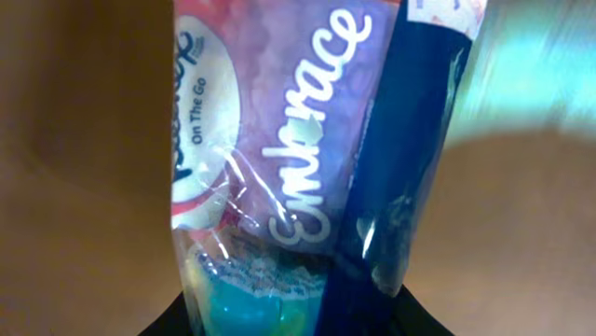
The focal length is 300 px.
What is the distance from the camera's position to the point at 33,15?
0.993 feet

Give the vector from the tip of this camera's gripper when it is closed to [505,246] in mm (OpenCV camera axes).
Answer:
(143, 20, 111)

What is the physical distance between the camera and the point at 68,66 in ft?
0.954

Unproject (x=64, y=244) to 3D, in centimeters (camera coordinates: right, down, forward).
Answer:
(-20.3, 6.5, 25.8)

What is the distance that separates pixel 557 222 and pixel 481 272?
6.1 centimetres

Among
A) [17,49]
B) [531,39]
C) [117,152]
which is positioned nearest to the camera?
[531,39]

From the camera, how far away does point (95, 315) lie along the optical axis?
0.243 metres

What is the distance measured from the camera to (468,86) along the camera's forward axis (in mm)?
227

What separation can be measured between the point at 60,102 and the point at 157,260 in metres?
0.184

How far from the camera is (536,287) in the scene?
0.199m

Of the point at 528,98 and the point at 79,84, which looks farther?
the point at 79,84

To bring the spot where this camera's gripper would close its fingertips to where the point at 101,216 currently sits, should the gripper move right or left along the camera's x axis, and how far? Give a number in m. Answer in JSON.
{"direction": "left", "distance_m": 0.169}

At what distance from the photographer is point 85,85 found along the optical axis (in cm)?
28.4

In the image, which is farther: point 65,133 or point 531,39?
point 65,133

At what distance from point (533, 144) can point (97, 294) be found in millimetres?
356

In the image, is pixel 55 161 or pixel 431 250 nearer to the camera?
pixel 431 250

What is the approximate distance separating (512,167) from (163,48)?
1.003 ft

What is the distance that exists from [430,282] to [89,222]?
0.913 feet

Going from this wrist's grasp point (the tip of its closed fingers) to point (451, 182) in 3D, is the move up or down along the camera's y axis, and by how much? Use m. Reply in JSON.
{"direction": "up", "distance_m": 0.024}

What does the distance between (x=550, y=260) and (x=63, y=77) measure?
43.3 cm

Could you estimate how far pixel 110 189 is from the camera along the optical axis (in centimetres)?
26.1

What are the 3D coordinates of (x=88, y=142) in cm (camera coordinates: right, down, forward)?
(-19.1, -2.4, 27.2)

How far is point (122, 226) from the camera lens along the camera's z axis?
253mm

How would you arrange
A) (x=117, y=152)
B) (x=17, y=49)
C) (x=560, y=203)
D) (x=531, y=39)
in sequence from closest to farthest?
(x=560, y=203) → (x=531, y=39) → (x=117, y=152) → (x=17, y=49)

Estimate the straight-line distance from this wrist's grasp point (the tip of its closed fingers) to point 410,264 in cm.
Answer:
14.6

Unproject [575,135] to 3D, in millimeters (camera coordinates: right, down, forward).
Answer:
(195, -23, 211)

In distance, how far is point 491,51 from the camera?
22.9 centimetres
